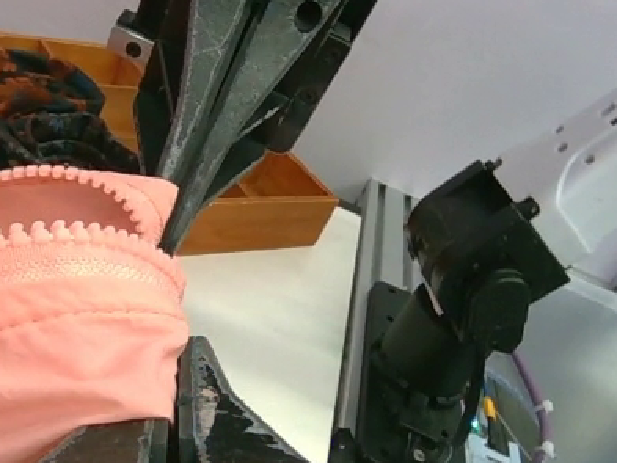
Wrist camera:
Prompt: In this picture, how far from the camera is the point at column 159, row 174? [cm] Round it. Use a full sentence.
Response: The point at column 159, row 174 is at a depth of 19 cm.

Prompt: Estimate how far from the lens the point at column 140, row 153 is. [cm] Round it. Use a full sentence.
Response: The camera is separated from the point at column 140, row 153 by 22 cm.

Prompt: Is the camera closer to the point at column 416, row 49 than to the point at column 197, row 261?
Response: no

Prompt: Can you tell how far the point at column 608, row 288 is from the camera? [cm] Round it. Use a full sentence.
Response: The depth of the point at column 608, row 288 is 78 cm.

Prompt: What's the distance from my viewpoint to the point at column 294, row 305? [cm] Round it. Use a full sentence.
Response: The point at column 294, row 305 sits 51 cm from the camera.

Prompt: Distance of the point at column 264, row 336 from the lens? [cm] Round it. Use a full sentence.
Response: From where the picture was taken, the point at column 264, row 336 is about 47 cm away.

